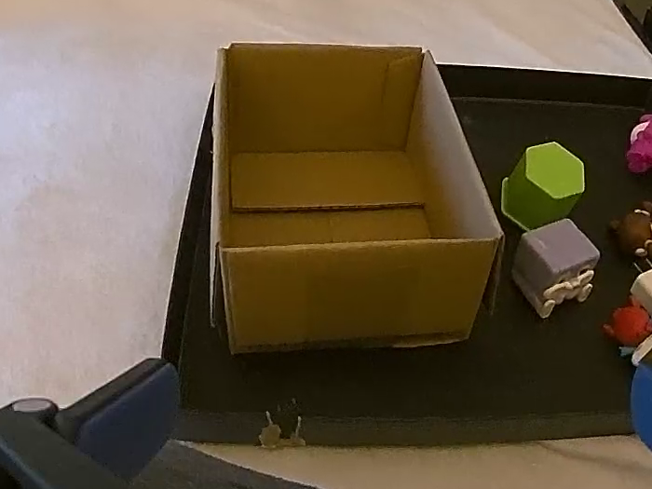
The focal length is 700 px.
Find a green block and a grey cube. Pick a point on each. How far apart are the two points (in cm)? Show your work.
Green block: at (544, 187), depth ≈ 49.5 cm
Grey cube: at (554, 259), depth ≈ 45.3 cm
Offset in the image plane ≈ 4.8 cm
Depth offset = 49.5 − 45.3 = 4.2 cm
Distance = √(offset in the image plane² + depth offset²) = √(4.8² + 4.2²) = 6.4 cm
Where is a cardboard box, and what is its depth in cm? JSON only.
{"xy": [352, 254], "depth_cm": 35.8}
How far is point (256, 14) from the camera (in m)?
0.715
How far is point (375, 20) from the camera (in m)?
0.732
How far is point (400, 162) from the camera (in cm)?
55.3
